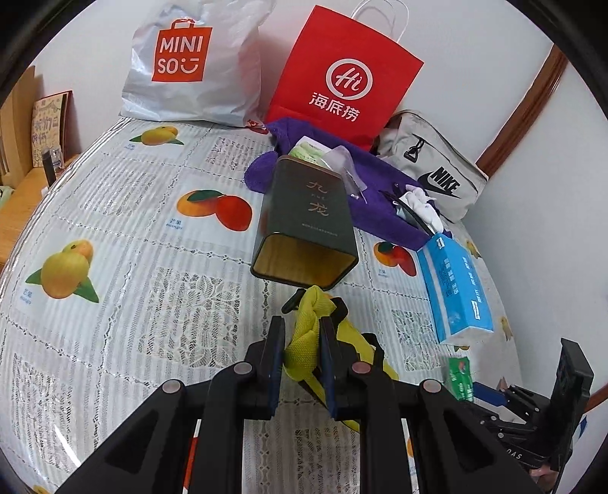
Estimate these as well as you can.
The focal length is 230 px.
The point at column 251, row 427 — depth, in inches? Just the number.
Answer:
5.3
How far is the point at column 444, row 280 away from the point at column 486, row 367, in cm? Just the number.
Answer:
19.0
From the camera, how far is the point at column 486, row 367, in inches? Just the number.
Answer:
10.5
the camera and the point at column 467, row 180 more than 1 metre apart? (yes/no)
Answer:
no
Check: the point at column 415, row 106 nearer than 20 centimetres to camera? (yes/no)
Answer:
no
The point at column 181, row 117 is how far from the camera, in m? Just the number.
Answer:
0.288
